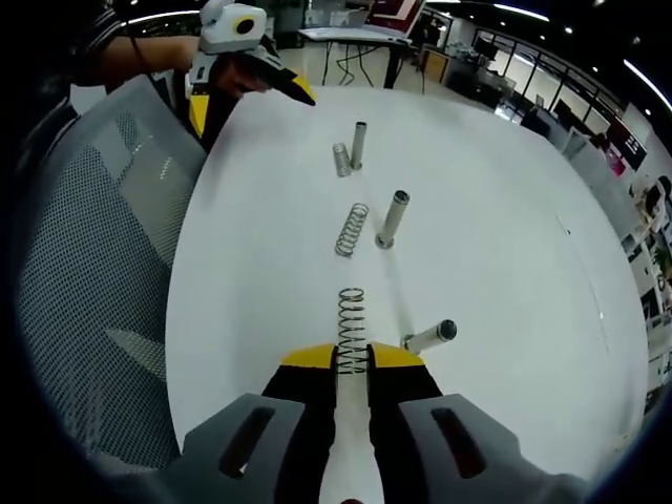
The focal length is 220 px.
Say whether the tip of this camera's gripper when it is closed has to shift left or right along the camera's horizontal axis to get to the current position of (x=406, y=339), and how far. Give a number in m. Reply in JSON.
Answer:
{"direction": "right", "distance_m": 0.042}

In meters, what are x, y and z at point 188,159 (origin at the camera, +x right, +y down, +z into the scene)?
(-0.212, -0.125, 0.231)

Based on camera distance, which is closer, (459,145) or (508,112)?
(459,145)

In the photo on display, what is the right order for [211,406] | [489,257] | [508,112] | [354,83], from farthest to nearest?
[508,112], [354,83], [489,257], [211,406]

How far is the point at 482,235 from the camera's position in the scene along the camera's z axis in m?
0.215

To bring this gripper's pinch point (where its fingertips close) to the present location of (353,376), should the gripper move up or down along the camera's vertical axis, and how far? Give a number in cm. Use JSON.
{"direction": "down", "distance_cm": 2.4}

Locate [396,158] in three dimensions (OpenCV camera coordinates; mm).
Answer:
(70, -124, 275)

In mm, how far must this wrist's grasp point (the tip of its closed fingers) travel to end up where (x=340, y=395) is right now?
36

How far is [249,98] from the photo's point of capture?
0.387m

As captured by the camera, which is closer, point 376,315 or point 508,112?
point 376,315

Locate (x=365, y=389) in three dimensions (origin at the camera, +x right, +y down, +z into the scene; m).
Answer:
(0.015, 0.094, 0.130)

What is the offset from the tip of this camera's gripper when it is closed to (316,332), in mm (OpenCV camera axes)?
(-23, -4, 24)

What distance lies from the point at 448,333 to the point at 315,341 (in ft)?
0.293

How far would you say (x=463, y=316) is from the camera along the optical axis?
163 mm

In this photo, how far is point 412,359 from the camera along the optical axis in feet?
0.285

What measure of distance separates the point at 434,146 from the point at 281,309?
1.060 feet

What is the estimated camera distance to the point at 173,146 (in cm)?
20.3

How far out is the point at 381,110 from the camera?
37.0cm

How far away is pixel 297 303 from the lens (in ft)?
0.525

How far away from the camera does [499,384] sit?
0.129 meters

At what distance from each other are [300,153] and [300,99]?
7.7 centimetres

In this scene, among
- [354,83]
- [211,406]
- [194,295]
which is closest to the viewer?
[211,406]

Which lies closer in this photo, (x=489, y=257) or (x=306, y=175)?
(x=489, y=257)

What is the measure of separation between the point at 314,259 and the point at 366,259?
0.143 ft

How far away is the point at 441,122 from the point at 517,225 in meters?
0.280

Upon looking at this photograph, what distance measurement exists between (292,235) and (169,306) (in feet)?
0.431

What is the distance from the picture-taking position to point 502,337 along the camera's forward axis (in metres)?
0.153
